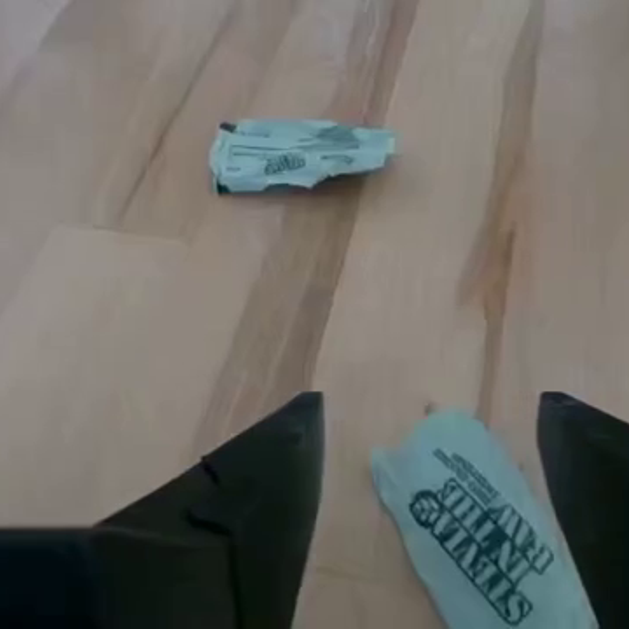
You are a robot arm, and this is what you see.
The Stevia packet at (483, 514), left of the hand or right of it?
Hmm, right.

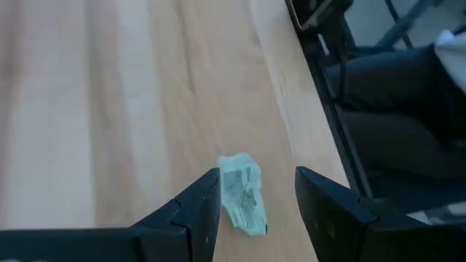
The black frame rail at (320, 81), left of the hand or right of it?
Hmm, right.

